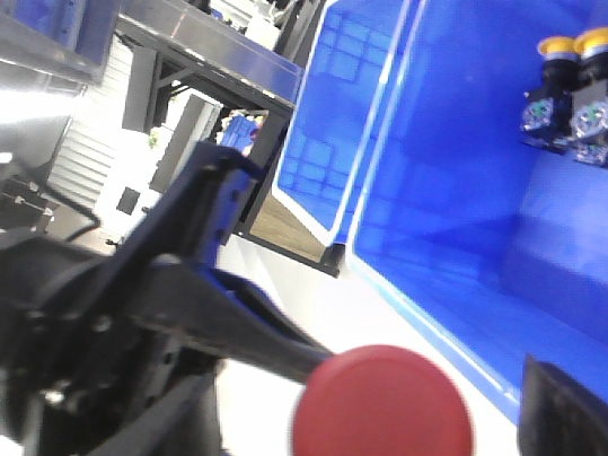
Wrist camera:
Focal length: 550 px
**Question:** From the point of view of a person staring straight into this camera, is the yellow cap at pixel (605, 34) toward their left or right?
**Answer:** left

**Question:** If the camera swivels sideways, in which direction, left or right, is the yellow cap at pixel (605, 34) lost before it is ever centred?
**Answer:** left

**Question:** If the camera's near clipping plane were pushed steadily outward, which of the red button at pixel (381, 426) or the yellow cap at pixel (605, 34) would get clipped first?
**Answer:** the red button

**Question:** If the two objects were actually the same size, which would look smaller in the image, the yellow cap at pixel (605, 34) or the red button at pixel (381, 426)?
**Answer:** the yellow cap

